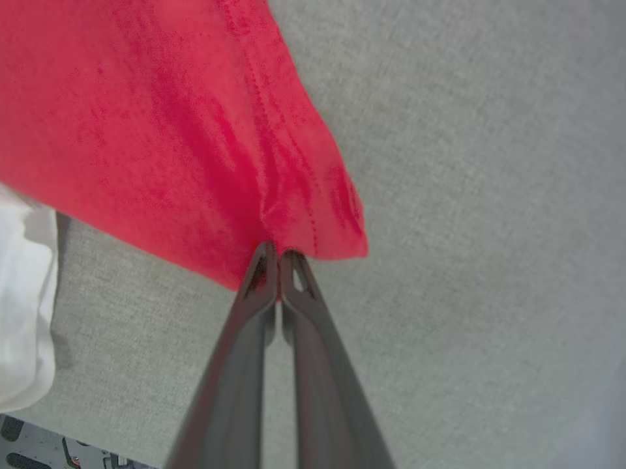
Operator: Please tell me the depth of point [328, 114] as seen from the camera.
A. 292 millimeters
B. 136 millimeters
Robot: B
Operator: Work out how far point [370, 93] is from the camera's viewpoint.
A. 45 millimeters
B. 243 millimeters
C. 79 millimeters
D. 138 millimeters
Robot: D
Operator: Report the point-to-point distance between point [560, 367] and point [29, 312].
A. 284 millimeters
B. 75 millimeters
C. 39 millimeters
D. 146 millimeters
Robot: A
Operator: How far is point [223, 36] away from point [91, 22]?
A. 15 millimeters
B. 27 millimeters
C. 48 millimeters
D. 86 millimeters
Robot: C
